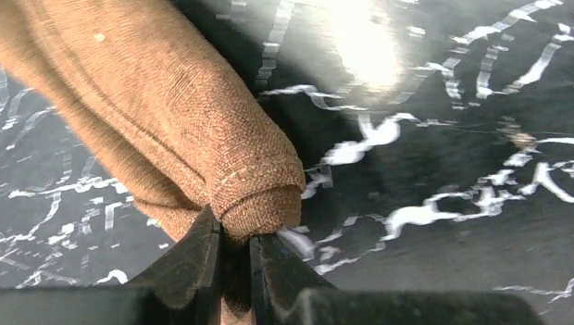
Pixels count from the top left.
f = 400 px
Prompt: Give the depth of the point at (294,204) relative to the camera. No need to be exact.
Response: 13 centimetres

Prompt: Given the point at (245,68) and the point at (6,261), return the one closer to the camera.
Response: the point at (245,68)

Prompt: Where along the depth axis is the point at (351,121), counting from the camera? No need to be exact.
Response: 15 centimetres

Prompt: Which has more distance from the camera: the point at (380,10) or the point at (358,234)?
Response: the point at (358,234)

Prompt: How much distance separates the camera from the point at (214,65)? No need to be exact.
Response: 14 centimetres

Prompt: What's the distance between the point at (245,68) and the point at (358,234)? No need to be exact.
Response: 8 centimetres

